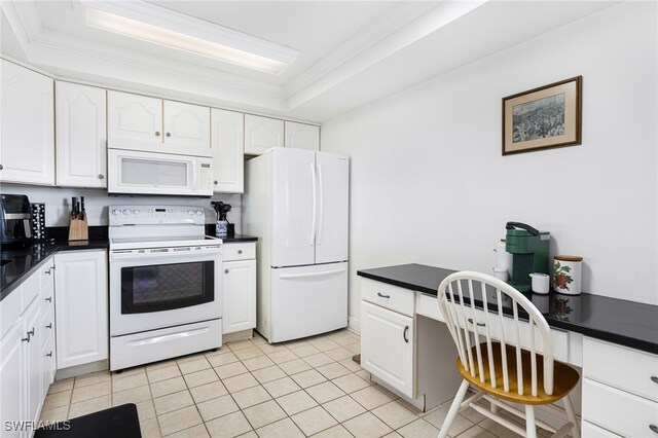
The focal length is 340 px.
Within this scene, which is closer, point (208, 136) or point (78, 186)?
point (78, 186)

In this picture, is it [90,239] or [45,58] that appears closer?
[45,58]

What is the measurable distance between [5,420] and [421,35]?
8.65 ft

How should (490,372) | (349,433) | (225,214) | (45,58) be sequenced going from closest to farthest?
(490,372) < (349,433) < (45,58) < (225,214)

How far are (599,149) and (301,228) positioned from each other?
2233mm

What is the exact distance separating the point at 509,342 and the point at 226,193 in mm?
3029

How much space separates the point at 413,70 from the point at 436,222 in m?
1.14

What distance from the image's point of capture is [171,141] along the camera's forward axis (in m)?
3.09

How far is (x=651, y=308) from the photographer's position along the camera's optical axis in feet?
4.93

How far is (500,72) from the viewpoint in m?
2.16

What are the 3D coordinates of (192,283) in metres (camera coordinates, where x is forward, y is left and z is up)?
(2.81, 1.14, -0.54)

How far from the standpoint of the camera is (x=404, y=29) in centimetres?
213

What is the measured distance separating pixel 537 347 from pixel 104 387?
2690 mm

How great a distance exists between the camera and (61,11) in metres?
2.15

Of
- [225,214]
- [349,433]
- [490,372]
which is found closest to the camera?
[490,372]

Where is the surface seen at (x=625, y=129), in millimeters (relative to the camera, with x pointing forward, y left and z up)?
(1643, -1452, 440)

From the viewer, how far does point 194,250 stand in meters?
2.81

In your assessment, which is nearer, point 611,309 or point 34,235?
point 611,309

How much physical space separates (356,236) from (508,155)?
1.67 meters

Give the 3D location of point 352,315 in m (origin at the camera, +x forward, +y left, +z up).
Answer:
(3.49, -0.24, -1.00)

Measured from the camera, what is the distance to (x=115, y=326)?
2531mm

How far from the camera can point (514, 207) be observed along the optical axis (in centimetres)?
209

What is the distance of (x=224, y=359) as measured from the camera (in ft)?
9.22
